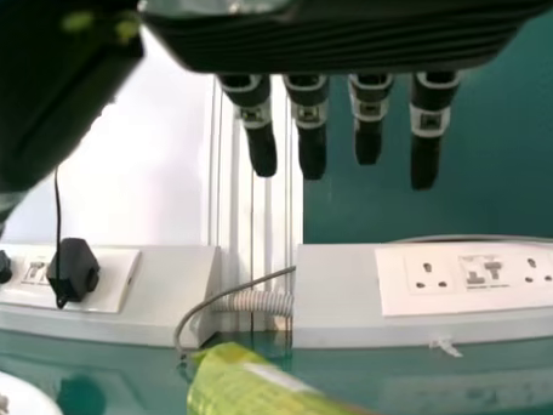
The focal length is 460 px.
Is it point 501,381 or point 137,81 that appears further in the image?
point 137,81

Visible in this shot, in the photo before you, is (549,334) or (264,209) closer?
(549,334)

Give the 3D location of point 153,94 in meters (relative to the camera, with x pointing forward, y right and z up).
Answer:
(0.602, -0.169, 0.152)

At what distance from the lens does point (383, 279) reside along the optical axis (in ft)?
1.55

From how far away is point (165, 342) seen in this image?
0.46 m

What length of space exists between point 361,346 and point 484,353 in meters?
0.12

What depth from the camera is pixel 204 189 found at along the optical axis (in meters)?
0.59

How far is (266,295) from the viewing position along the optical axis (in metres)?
0.51

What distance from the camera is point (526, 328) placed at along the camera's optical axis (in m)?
0.41

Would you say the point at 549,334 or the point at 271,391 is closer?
the point at 271,391

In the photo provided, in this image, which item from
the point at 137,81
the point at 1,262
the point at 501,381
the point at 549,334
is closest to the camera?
the point at 501,381

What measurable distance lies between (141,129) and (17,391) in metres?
0.42

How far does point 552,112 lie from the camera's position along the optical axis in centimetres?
51.3

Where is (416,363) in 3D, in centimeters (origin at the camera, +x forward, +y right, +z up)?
(38.6, 12.4, -14.2)

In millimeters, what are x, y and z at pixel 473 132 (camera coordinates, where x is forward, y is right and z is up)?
(531, 245, 93)

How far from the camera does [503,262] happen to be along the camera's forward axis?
461 millimetres

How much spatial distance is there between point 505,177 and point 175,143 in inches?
16.74

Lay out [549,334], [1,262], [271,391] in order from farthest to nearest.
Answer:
[1,262] → [549,334] → [271,391]

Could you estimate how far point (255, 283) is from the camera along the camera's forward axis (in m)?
0.53

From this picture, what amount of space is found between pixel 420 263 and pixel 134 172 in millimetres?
381

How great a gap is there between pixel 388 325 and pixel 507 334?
12.3 cm

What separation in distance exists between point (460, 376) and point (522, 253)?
0.20 meters

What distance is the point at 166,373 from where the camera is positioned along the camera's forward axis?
0.39 meters
